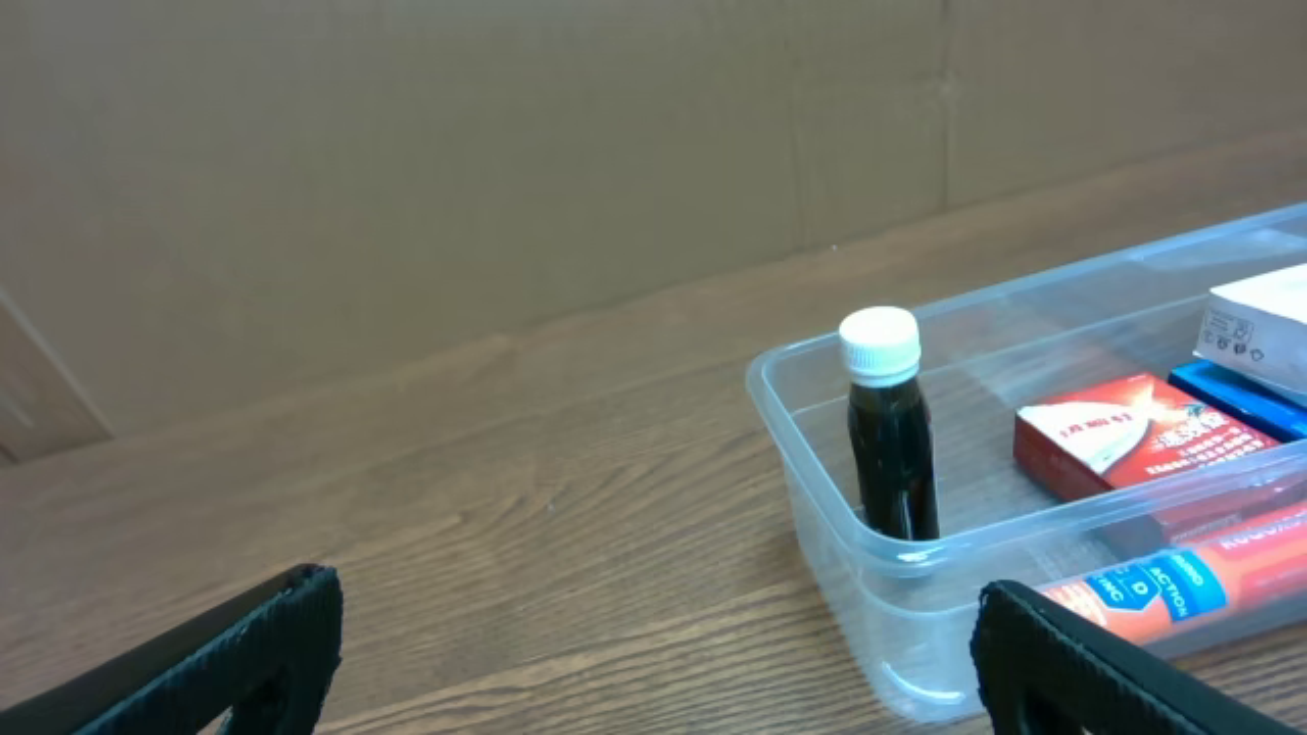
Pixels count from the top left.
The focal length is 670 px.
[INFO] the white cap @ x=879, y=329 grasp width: 1 in
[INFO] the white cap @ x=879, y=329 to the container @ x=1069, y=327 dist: 4 in
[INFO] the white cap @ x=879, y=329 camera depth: 10 in
